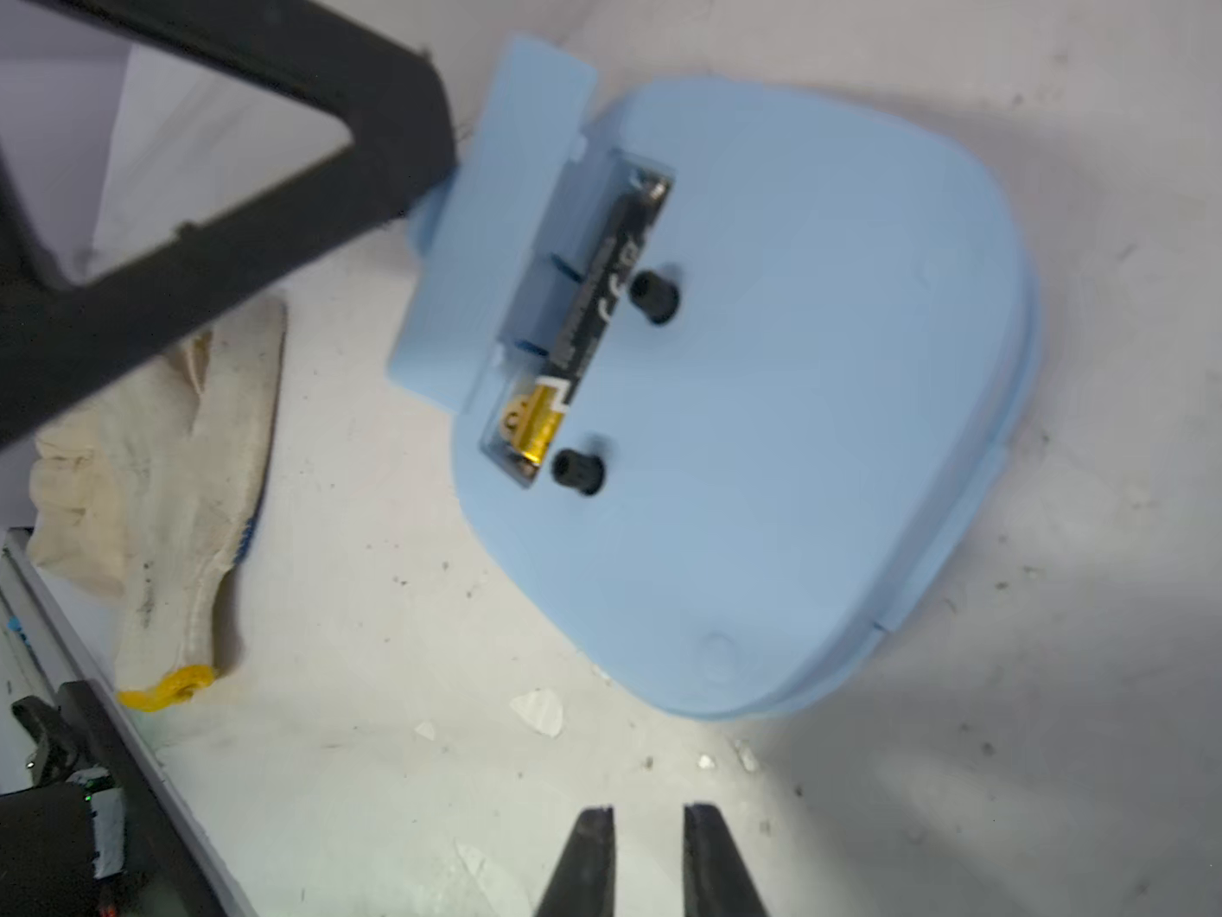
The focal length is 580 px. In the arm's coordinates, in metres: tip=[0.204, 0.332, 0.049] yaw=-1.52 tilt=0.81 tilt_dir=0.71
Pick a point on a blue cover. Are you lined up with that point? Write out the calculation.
Blue cover: pixel (799, 426)
Spot straight below the gripper: (730, 785)
Gap right in the image ≈ 0.030 m
Gap up in the image ≈ 0.059 m
Image right, in the arm's axes = (cos(yaw), sin(yaw)) = (cos(-1.52), sin(-1.52)) = (0.051, -0.999)
Image up, in the arm's axes = (-sin(yaw), cos(yaw)) = (0.999, 0.051)
Move = gap right * image right + gap up * image up = 0.030 * (0.051, -0.999) + 0.059 * (0.999, 0.051) = (0.060, -0.027) m
New position = tip + move = (0.204, 0.332) + (0.060, -0.027) = (0.264, 0.305) m
Distance to move = sqrt(0.060^2 + (-0.027)^2) = 0.066 m
Lined up (within 0.02 m)? 0.066 >= 0.02, so no
